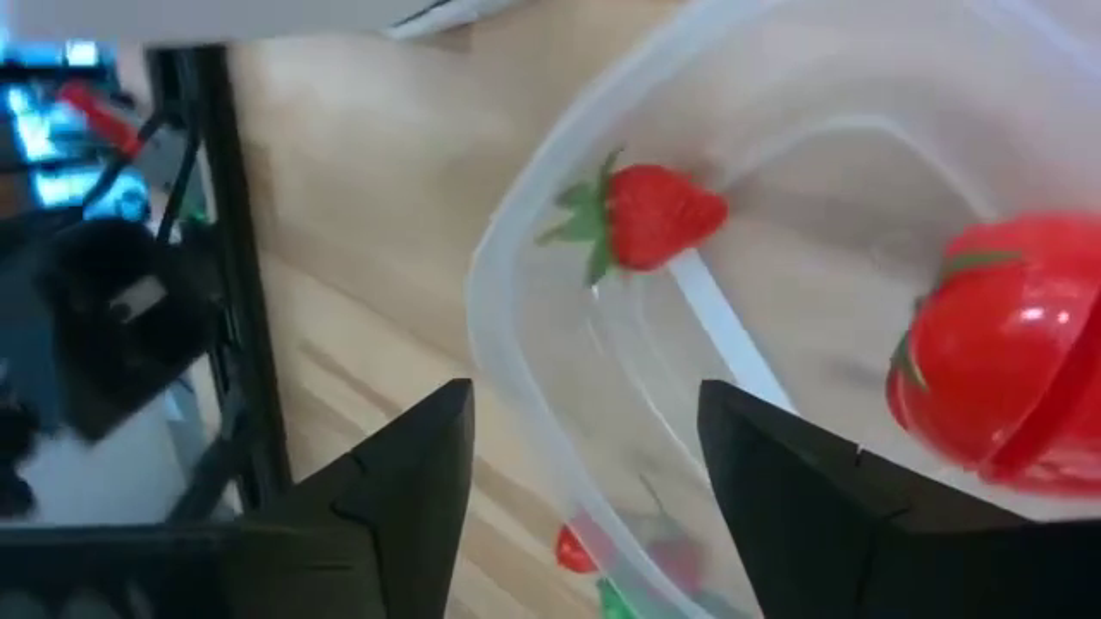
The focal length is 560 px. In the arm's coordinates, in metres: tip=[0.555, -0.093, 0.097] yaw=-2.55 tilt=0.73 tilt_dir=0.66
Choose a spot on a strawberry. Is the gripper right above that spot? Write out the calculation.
Strawberry: at (645, 217)
Where the gripper would land: (776, 287)
Error right in the image ~ -0.030 m
Error up in the image ~ 0.021 m
Image right, in the arm's axes = (cos(yaw), sin(yaw)) = (cos(-2.55), sin(-2.55)) = (-0.830, -0.558)
Image up, in the arm's axes = (-sin(yaw), cos(yaw)) = (0.558, -0.830)
Move = error right * image right + error up * image up = -0.030 * (-0.830, -0.558) + 0.021 * (0.558, -0.830) = (0.037, -0.001) m
Goal = tip + move = (0.555, -0.093) + (0.037, -0.001) = (0.592, -0.094) m
Distance to move = sqrt(0.037**2 + (-0.001)**2) = 0.037 m
Lined up (within 0.02 m)? 0.037 >= 0.02, so no
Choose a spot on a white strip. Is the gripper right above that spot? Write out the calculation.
White strip: at (723, 336)
Where the gripper would land: (776, 287)
Error right in the image ~ -0.013 m
Error up in the image ~ -0.020 m
Image right, in the arm's axes = (cos(yaw), sin(yaw)) = (cos(-2.55), sin(-2.55)) = (-0.830, -0.558)
Image up, in the arm's axes = (-sin(yaw), cos(yaw)) = (0.558, -0.830)
Move = error right * image right + error up * image up = -0.013 * (-0.830, -0.558) + (-0.020) * (0.558, -0.830) = (0.000, 0.024) m
Goal = tip + move = (0.555, -0.093) + (0.000, 0.024) = (0.555, -0.069) m
Distance to move = sqrt(0.000**2 + 0.024**2) = 0.024 m
Lined up (within 0.02 m)? 0.024 >= 0.02, so no
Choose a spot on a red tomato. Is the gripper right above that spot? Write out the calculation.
Red tomato: at (1008, 372)
Where the gripper would land: (776, 287)
Error right in the image ~ 0.059 m
Error up in the image ~ 0.012 m, ignoring height (the point only appears below the landing spot because of the viewpoint)
Image right, in the arm's axes = (cos(yaw), sin(yaw)) = (cos(-2.55), sin(-2.55)) = (-0.830, -0.558)
Image up, in the arm's axes = (-sin(yaw), cos(yaw)) = (0.558, -0.830)
Move = error right * image right + error up * image up = 0.059 * (-0.830, -0.558) + 0.012 * (0.558, -0.830) = (-0.042, -0.043) m
Goal = tip + move = (0.555, -0.093) + (-0.042, -0.043) = (0.513, -0.136) m
Distance to move = sqrt((-0.042)**2 + (-0.043)**2) = 0.060 m
Lined up (within 0.02 m)? 0.060 >= 0.02, so no
